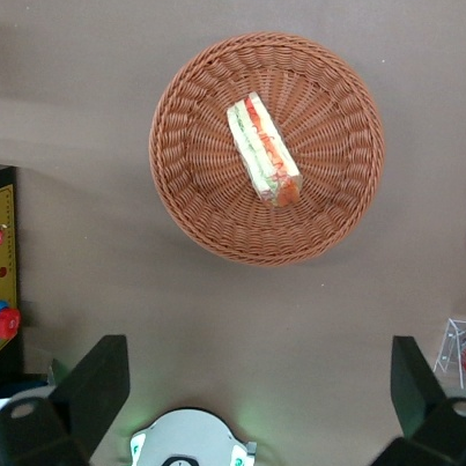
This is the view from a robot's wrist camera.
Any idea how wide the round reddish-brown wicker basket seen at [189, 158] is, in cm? Around 29.1 centimetres
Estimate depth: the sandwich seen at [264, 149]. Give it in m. Around 0.517 metres
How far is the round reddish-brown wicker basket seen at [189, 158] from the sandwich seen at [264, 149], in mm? Around 137 millimetres
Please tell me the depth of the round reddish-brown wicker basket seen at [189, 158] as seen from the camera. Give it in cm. Around 60.2 centimetres
